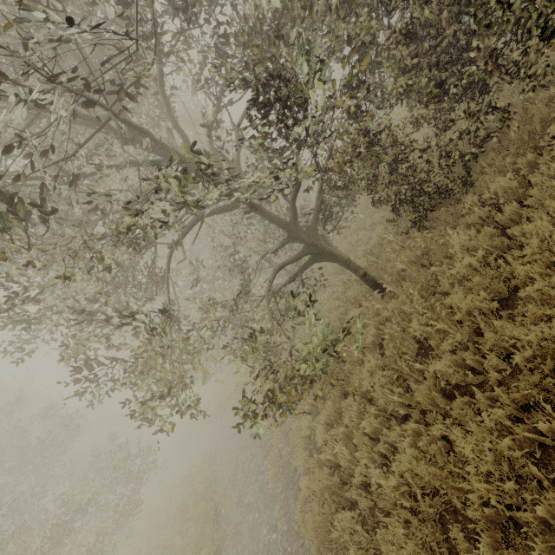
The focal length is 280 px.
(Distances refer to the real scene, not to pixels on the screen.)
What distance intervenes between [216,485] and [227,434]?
2.44m

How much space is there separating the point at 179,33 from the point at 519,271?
6445mm

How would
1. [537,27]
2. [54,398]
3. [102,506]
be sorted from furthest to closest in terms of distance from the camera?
[54,398] → [102,506] → [537,27]

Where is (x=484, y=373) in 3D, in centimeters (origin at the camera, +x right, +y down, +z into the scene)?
(281, 130, 377)

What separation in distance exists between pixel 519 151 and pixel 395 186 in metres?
2.26

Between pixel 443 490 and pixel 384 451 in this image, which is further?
pixel 384 451

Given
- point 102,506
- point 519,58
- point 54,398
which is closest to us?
point 519,58

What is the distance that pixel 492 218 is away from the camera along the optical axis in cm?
512

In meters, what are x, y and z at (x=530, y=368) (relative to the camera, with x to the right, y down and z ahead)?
(3.08, 1.11, 3.38)

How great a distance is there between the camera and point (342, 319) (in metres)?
8.09

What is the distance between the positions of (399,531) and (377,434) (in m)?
1.58

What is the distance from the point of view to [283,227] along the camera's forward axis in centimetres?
661

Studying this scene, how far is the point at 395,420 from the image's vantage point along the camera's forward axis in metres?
4.79

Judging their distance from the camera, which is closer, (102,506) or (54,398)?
(102,506)

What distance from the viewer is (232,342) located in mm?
8469

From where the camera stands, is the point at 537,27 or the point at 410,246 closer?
the point at 537,27

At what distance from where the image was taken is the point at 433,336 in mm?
4711

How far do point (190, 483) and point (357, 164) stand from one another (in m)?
14.7

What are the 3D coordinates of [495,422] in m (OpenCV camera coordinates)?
(2.56, 1.70, 3.25)

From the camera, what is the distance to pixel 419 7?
3.36 metres

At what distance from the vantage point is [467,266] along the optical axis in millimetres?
4578

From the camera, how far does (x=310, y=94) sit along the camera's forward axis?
2.92 m
